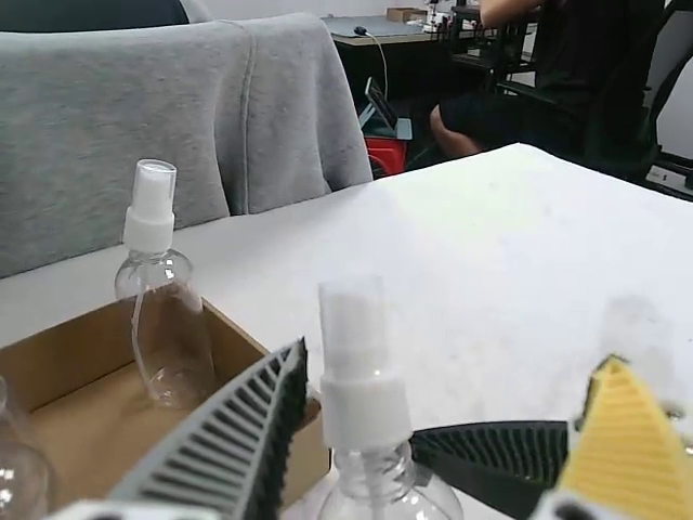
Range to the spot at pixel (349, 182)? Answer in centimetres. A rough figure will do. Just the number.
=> 57
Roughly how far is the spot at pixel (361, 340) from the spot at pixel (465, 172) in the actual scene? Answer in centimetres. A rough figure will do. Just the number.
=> 56
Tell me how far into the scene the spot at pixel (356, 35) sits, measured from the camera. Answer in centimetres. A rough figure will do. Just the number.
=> 186
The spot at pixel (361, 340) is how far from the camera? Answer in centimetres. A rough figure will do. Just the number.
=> 11
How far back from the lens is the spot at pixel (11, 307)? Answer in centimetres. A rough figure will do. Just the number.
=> 38
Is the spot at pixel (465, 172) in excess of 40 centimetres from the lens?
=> yes
